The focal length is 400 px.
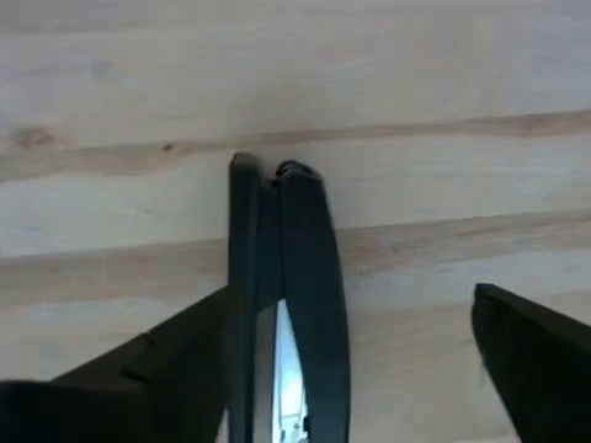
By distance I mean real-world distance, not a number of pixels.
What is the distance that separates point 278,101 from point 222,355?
12.2cm

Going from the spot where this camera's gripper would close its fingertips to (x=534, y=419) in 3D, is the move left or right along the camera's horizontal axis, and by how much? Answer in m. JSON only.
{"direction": "right", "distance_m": 0.031}

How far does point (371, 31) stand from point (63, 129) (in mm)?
141

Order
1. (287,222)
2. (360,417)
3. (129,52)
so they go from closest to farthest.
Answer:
(287,222) → (129,52) → (360,417)

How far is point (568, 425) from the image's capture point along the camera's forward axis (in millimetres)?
66

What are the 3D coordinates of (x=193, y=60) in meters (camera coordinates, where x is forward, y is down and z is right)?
(0.173, -0.068, -0.043)

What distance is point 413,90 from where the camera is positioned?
0.575ft

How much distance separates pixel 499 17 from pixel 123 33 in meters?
0.160

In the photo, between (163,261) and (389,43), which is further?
(163,261)

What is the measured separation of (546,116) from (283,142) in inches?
4.80

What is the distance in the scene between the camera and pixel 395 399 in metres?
0.222

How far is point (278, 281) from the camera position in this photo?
159 mm

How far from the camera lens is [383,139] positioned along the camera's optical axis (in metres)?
0.182

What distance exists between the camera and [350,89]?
0.176 m

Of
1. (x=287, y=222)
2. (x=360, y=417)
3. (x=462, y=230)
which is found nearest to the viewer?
(x=287, y=222)

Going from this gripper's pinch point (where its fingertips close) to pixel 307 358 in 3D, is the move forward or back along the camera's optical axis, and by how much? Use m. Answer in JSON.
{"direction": "forward", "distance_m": 0.053}

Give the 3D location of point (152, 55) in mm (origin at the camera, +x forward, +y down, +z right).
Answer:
(173, -70, -61)

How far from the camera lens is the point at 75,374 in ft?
0.203

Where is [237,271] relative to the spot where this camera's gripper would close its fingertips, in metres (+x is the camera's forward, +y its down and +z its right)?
(0.049, -0.001, -0.039)

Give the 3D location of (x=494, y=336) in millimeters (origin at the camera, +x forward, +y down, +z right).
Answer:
(89, 27, 46)

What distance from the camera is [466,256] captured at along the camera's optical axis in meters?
0.198

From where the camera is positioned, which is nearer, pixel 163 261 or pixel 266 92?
pixel 266 92

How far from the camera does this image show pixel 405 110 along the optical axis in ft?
0.583

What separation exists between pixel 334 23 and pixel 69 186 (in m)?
0.139

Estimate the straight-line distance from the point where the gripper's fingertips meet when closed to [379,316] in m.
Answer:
0.107

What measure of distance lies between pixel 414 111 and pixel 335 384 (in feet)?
0.409
